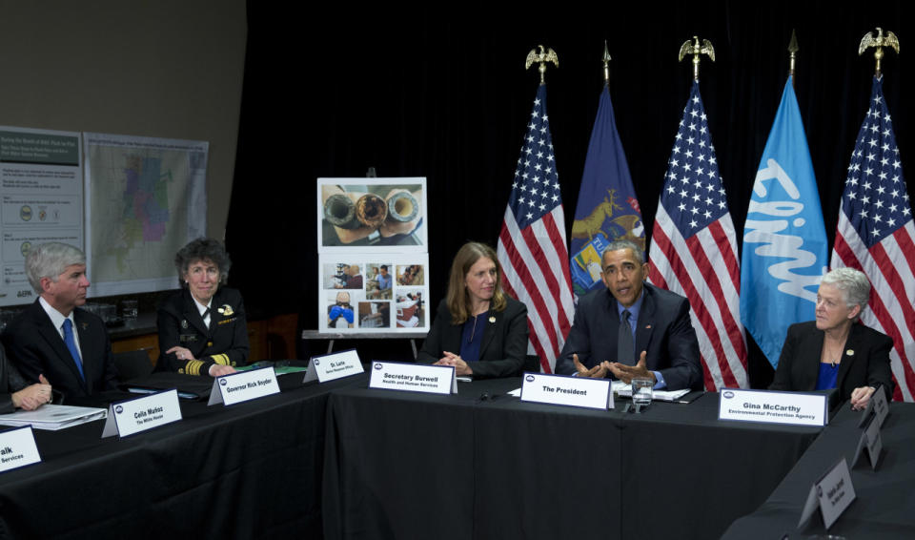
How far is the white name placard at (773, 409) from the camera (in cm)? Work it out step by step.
Edge pixels: (718, 405), (828, 410)
Physical span ≈ 32.8 cm
Apparent span = √((828 − 718)² + (410 − 405)²) = 110 px
Focal length ≈ 850 px
Distance = focal length × physical span ÷ apparent span = 850 × 32.8 ÷ 110 = 253.5 cm
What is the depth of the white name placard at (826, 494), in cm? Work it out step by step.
Edge pixels: (850, 468), (798, 528)
Physical span ≈ 15.7 cm
Apparent span = √((850 − 798)² + (528 − 468)²) = 79 px
Distance = focal length × physical span ÷ apparent span = 850 × 15.7 ÷ 79 = 168.9 cm
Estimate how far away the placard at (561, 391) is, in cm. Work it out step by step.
Edge pixels: (521, 386), (613, 396)
Physical span ≈ 30.2 cm
Apparent span = √((613 − 521)² + (396 − 386)²) = 93 px
Distance = focal length × physical span ÷ apparent span = 850 × 30.2 ÷ 93 = 276.0 cm
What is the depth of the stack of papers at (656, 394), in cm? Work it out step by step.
Edge pixels: (612, 388), (684, 395)
Physical span ≈ 24.9 cm
Apparent span = √((684 − 612)² + (395 − 388)²) = 72 px
Distance = focal length × physical span ÷ apparent span = 850 × 24.9 ÷ 72 = 294.0 cm
